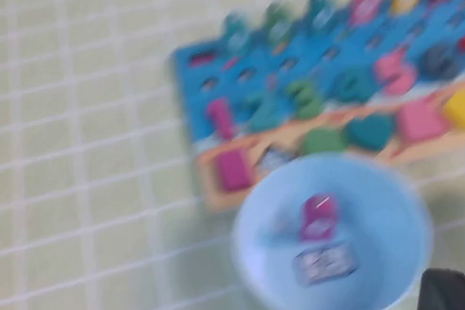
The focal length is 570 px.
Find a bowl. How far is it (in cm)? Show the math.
Pixel: (390, 242)
Edges: (261, 301), (402, 178)
Apparent size = √((402 - 261)² + (301 - 178)²) = 187 px
Real size ≈ 12.2 cm
Distance = focal length · real size / apparent size = 570 · 12.2 / 187 = 37.2 cm
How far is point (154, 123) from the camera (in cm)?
47.6
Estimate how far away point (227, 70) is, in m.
0.497
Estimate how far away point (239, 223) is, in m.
0.363
